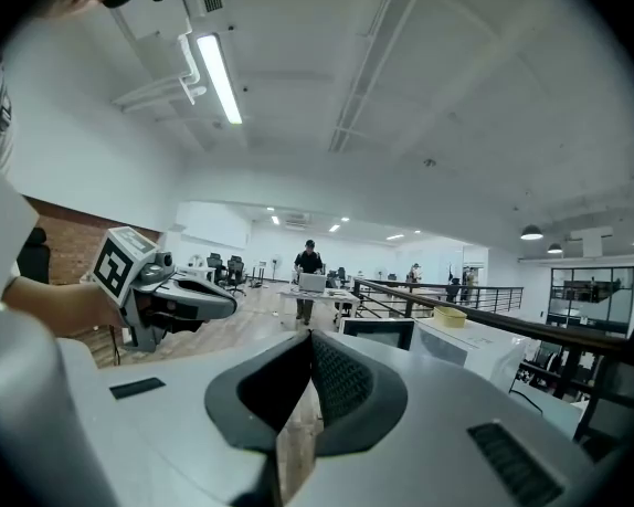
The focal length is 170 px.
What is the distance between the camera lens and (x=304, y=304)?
3.342 meters

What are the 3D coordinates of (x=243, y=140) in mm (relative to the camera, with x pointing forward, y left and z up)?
(2503, 1322, 2031)

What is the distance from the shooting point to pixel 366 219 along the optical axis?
3.021 m

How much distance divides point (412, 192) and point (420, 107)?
5.561ft

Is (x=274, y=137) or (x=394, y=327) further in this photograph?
(x=274, y=137)

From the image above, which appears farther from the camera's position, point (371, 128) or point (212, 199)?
point (212, 199)

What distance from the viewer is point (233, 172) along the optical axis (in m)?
2.778

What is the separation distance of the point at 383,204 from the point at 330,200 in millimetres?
1041

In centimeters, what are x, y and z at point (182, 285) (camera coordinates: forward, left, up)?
(20.2, 19.6, -4.8)

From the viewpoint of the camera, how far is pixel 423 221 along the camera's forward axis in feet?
10.153

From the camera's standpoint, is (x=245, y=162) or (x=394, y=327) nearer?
(x=394, y=327)

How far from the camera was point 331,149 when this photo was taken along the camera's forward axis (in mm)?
2826

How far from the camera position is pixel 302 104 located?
1.858 m

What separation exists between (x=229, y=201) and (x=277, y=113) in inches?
68.71

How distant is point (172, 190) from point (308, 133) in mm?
2785

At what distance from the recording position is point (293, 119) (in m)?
2.171

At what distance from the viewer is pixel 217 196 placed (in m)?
2.767

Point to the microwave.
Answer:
[479, 351]
